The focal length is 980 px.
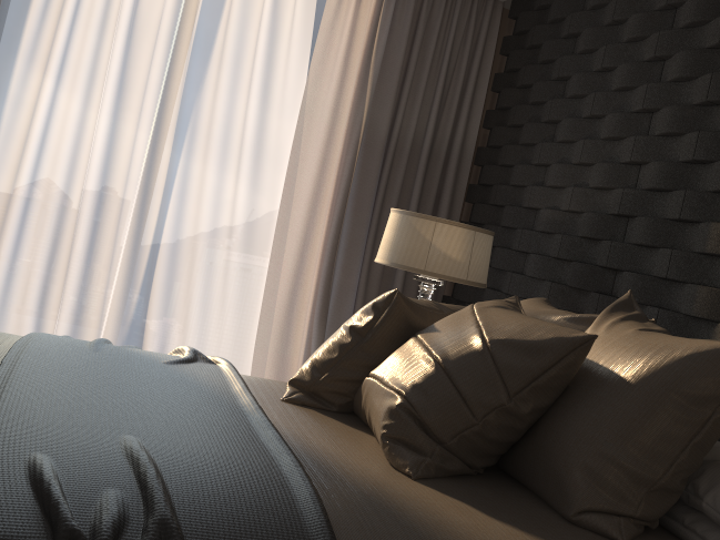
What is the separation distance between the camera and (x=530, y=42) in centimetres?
468

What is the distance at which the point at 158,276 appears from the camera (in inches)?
185

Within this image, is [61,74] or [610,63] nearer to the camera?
[610,63]

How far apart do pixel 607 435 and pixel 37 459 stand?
1147 mm

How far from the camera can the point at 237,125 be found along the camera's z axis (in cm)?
469

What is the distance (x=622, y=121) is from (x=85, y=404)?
94.4 inches

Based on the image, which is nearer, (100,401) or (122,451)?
(122,451)

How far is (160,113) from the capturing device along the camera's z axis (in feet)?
14.9

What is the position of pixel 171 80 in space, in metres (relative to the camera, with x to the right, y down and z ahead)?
(-0.88, -0.89, 4.53)

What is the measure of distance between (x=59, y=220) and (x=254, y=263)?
37.4 inches

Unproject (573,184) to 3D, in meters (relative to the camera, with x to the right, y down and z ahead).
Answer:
(0.88, -0.35, 4.01)

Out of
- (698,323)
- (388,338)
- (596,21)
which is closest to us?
(388,338)

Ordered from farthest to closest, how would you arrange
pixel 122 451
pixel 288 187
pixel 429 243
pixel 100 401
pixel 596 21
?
pixel 288 187 → pixel 596 21 → pixel 429 243 → pixel 100 401 → pixel 122 451

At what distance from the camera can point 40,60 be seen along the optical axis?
4.28 m

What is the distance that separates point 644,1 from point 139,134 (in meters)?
2.34

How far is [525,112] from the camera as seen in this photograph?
461 centimetres

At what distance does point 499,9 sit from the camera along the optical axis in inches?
204

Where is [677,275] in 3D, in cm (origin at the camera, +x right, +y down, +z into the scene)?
(102, 2, 313)

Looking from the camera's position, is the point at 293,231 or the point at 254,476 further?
the point at 293,231

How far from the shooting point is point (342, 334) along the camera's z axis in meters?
2.70

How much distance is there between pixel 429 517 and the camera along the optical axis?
6.13 ft

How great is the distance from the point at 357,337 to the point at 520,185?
207cm

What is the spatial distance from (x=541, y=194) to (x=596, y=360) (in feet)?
6.86
